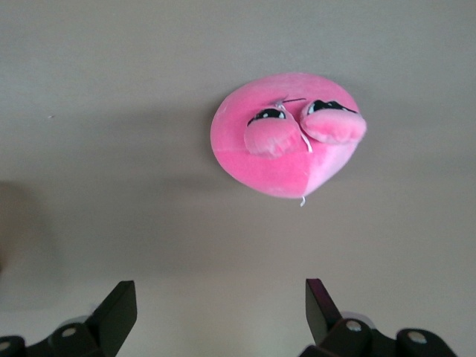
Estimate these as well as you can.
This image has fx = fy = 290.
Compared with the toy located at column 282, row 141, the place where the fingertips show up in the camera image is lower.
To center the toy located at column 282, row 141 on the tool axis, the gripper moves 48 millimetres to the right and 82 millimetres up.
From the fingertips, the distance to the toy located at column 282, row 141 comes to 131 millimetres.
